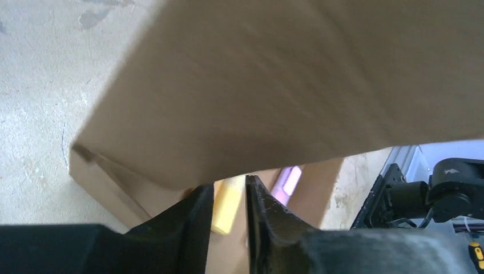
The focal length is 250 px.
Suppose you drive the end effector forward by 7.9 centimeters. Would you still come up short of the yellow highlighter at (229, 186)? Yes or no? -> no
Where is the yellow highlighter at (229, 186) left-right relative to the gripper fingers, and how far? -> left by 0.8 centimeters
